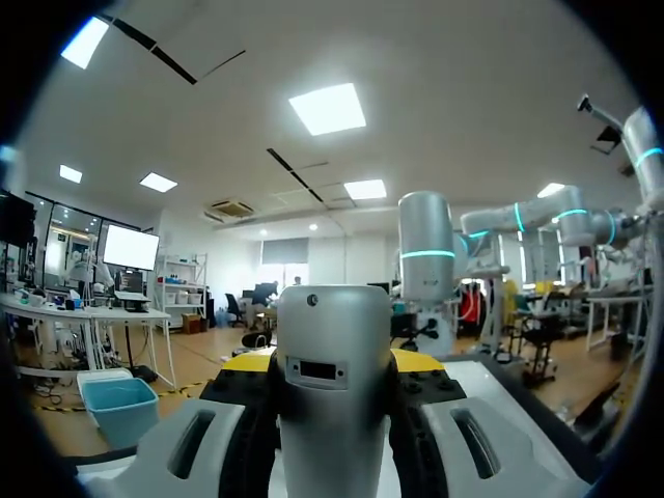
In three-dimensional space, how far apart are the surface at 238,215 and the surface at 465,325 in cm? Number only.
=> 539
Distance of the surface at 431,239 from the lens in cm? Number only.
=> 33
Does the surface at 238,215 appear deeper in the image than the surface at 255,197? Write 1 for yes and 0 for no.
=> 1
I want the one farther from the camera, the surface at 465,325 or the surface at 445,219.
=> surface at 465,325
